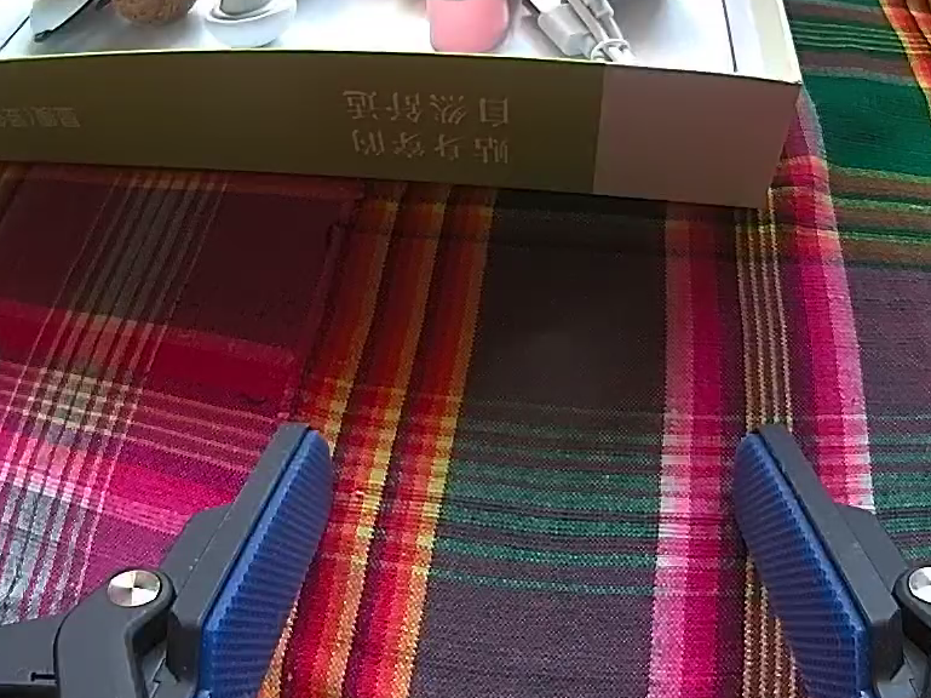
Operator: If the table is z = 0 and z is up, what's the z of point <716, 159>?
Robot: It's 1.6 cm up.
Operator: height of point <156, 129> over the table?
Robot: Its height is 1.6 cm.
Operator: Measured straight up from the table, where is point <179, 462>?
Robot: It's 0.0 cm up.
